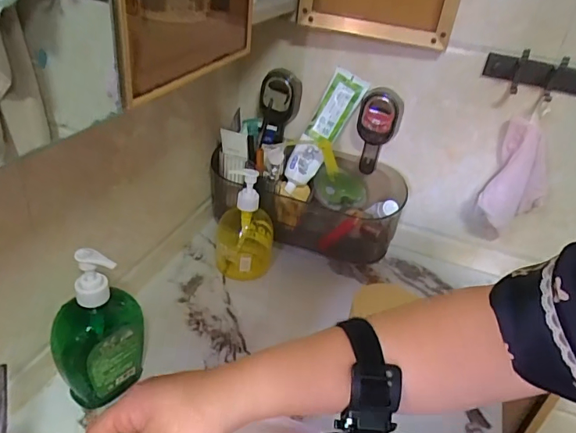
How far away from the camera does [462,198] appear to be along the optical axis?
73.3 cm

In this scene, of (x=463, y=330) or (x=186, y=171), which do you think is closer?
(x=463, y=330)

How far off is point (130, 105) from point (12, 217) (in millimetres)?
170

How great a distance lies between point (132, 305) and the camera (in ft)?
1.636

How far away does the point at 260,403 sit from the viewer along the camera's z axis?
0.322 meters

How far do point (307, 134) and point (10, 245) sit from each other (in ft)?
1.465

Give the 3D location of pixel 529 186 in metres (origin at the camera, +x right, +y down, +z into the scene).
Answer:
(0.344, -0.043, 0.663)

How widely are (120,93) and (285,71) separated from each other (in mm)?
431

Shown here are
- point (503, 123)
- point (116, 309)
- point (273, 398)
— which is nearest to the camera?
point (273, 398)

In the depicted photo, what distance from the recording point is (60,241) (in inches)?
19.26

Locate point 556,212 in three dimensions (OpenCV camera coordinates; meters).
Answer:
(0.387, -0.006, 0.670)

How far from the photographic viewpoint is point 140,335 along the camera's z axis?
1.701ft

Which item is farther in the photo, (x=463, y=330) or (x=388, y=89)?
(x=388, y=89)

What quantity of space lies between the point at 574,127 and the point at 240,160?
1.494ft

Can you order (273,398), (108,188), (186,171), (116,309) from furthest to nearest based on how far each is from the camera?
(186,171), (108,188), (116,309), (273,398)

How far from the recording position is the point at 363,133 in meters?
0.704

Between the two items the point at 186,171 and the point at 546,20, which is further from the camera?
the point at 186,171

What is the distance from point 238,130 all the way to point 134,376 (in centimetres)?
39.7

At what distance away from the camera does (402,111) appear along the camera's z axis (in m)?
0.698

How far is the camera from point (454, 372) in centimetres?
33.8

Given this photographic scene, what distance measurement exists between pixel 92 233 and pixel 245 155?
0.833 ft

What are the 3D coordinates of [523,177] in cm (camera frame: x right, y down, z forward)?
(33.3, -5.5, 65.7)

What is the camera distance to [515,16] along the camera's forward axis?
0.587 metres
